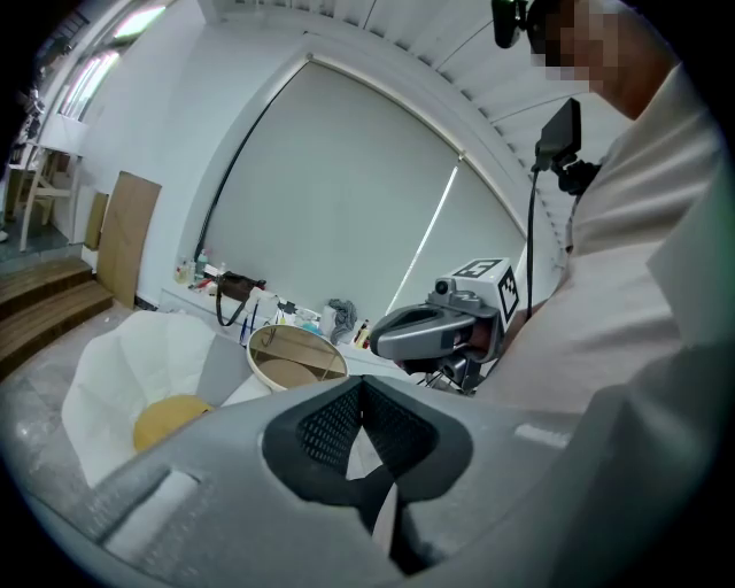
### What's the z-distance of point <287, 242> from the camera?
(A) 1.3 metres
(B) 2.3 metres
A

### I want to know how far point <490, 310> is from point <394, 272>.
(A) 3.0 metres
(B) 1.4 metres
B

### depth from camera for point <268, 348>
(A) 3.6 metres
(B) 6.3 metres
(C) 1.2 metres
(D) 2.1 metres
C

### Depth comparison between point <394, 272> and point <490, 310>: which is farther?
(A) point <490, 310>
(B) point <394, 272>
B

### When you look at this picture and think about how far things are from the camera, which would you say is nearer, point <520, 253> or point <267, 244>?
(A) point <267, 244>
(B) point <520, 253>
A

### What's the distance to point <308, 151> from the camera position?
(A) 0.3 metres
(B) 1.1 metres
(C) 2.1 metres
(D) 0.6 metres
B

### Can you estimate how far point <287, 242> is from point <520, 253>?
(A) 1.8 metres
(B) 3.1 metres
B

